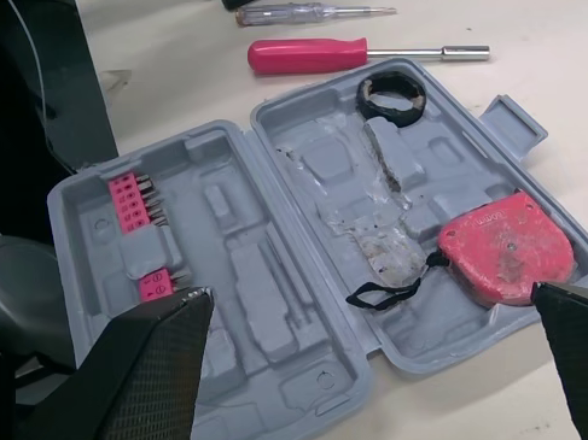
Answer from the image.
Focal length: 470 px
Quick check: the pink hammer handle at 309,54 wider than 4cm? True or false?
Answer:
false
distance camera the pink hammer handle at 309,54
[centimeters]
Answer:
34.2cm
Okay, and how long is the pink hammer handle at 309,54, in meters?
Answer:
0.086m
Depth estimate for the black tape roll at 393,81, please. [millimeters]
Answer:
322mm
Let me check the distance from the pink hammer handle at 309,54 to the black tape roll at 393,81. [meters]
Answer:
0.067m
